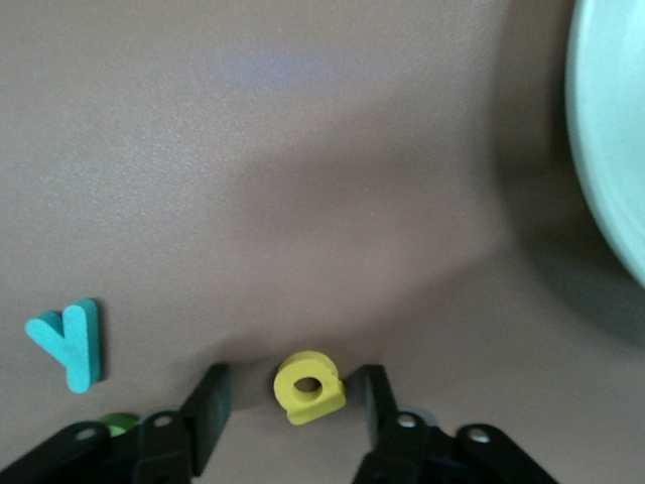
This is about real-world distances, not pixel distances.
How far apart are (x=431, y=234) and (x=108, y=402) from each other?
0.143m

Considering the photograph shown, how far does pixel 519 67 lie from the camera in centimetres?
13.0

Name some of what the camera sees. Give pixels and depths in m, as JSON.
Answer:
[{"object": "yellow letter", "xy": [307, 385], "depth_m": 0.153}]

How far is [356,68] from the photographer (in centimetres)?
13.1

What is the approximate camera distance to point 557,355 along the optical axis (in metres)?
0.151

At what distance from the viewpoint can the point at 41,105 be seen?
0.133m

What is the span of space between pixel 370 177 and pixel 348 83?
3.3 centimetres

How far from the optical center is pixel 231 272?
0.144 m

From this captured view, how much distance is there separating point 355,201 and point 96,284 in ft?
0.333

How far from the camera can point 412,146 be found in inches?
5.34

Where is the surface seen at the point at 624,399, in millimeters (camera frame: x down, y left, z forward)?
(63, -120, 155)

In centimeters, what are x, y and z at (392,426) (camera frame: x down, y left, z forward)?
(5.3, -2.0, 11.2)

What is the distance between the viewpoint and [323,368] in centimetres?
14.6

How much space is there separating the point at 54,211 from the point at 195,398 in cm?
8.4

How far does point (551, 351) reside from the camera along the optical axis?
0.494 ft
